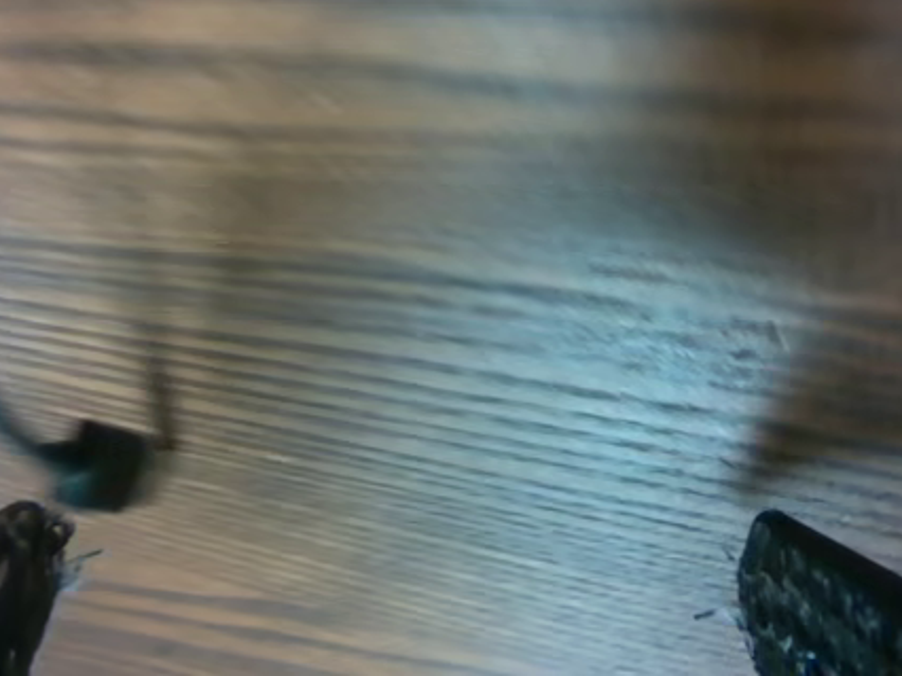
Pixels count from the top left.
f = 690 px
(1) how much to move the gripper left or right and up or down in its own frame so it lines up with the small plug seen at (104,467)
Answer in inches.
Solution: left: 2.7 inches / down: 1.1 inches
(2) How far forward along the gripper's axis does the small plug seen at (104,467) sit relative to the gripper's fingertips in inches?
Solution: 2.0 inches
